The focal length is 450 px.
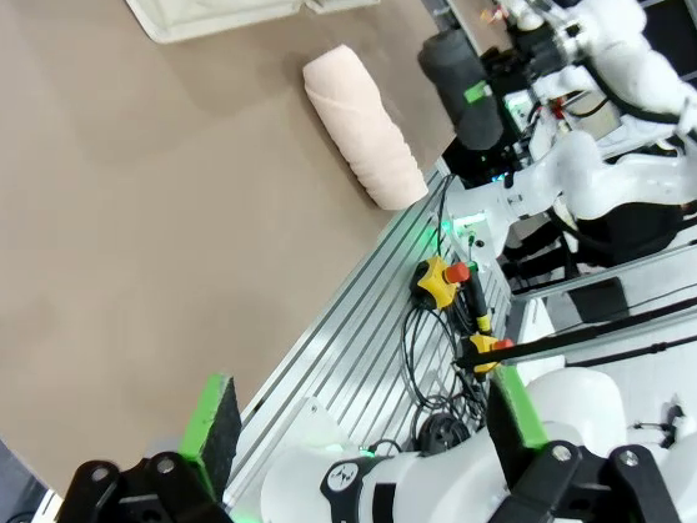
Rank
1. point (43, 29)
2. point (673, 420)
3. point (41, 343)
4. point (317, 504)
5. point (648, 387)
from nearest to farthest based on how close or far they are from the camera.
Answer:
1. point (41, 343)
2. point (43, 29)
3. point (317, 504)
4. point (673, 420)
5. point (648, 387)

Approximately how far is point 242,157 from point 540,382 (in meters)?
0.357

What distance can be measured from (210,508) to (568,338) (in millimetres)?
757

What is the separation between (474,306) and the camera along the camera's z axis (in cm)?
98.7

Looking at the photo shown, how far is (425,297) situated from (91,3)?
742mm

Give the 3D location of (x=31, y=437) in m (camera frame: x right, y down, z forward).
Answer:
(-0.201, 0.112, 0.223)

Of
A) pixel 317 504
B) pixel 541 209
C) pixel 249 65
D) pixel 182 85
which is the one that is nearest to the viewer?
pixel 182 85

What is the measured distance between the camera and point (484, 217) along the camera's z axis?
1.042m

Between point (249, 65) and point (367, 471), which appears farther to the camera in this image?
point (249, 65)

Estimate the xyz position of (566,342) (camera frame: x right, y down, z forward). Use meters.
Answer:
(0.376, 0.141, 0.714)

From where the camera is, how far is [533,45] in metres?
0.603

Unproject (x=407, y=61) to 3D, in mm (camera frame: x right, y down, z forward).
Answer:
(115, -390, 822)

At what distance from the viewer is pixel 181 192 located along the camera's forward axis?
0.368 metres

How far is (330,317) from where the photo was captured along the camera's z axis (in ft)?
2.226

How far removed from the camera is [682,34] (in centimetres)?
297.5

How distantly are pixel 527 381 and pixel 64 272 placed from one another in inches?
43.29

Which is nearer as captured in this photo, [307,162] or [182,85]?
[182,85]

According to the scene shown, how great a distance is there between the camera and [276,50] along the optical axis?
1.709ft

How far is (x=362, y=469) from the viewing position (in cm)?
44.1

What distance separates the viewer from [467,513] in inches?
13.96

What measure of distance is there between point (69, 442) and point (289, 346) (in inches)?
8.65

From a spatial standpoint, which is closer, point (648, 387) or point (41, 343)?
point (41, 343)

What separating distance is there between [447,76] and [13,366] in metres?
0.638
